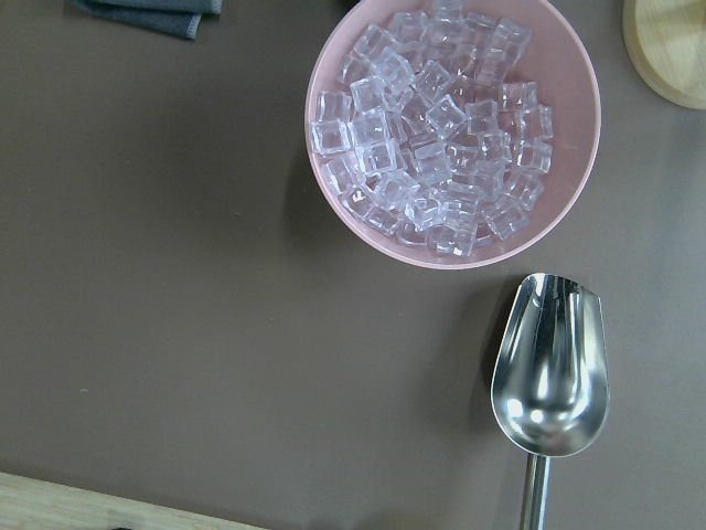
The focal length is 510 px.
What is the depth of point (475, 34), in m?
0.378
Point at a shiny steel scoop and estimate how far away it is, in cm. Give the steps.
Position in the image: (549, 396)
Opposite edges: (492, 401), (608, 401)
Size in pixels = 608 - 492 = 116 px
Real size ~ 9.6 cm
Distance = focal length * real size / size in pixels = 510 * 9.6 / 116 = 42.2 cm
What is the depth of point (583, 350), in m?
0.429
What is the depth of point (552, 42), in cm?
35.6
